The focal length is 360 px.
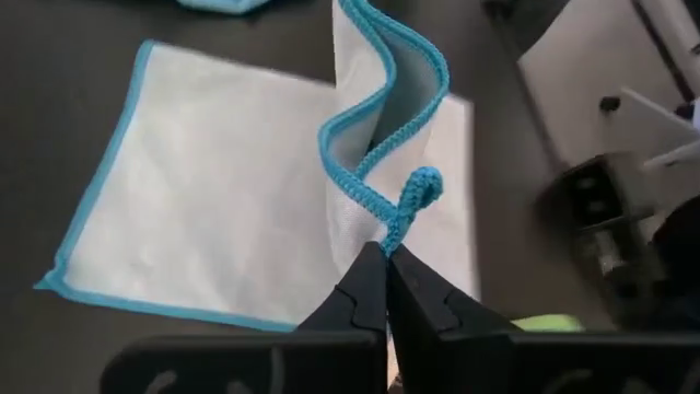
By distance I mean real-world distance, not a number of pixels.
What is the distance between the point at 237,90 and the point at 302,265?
0.13 metres

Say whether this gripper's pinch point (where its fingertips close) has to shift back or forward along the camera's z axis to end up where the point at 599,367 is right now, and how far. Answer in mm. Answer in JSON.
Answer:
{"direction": "back", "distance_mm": 73}

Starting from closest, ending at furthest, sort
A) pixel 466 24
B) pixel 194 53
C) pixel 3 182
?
1. pixel 3 182
2. pixel 194 53
3. pixel 466 24

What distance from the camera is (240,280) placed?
0.21 meters

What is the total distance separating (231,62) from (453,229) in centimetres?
20.0

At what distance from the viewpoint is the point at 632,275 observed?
236 mm

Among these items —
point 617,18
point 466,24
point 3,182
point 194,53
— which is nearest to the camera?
point 3,182

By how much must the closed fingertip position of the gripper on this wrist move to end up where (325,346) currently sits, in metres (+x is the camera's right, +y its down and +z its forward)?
(-0.013, -0.005, -0.074)

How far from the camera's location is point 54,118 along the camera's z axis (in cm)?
22.3

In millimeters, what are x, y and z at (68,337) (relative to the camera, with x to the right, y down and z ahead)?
(-148, 71, 183)

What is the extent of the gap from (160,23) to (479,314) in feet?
1.00

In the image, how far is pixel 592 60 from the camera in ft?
5.18

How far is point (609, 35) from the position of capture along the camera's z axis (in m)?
1.67

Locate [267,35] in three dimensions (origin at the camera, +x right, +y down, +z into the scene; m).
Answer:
(-0.067, -0.130, 0.277)

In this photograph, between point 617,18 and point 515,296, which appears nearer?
point 515,296

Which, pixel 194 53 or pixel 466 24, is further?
pixel 466 24

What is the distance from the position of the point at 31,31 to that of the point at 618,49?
2110 mm

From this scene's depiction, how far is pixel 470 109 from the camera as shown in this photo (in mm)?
285

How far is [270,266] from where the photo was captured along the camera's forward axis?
8.40 inches

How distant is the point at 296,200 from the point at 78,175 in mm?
132

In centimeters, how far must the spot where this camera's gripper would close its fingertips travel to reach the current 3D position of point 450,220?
14.9

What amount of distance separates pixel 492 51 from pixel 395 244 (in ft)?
0.91

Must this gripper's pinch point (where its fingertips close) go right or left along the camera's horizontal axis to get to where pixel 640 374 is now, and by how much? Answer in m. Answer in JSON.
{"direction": "right", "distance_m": 0.020}

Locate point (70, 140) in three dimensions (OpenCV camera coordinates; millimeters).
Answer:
(-177, -38, 220)

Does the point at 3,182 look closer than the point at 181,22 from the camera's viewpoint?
Yes

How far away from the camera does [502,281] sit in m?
0.24

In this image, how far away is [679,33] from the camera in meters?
1.71
